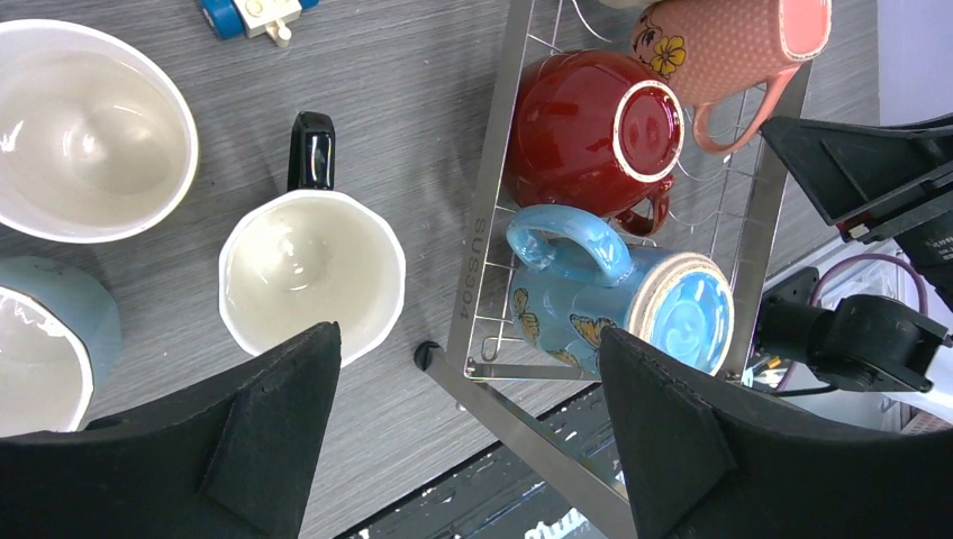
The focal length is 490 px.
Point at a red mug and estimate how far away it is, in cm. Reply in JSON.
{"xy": [597, 135], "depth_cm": 26.3}
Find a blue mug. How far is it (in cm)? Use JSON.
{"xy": [593, 283], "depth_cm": 27.0}
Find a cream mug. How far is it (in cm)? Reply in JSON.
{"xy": [97, 124], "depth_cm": 25.5}
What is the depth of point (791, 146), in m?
0.318
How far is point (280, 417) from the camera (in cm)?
10.3
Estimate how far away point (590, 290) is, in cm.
27.1
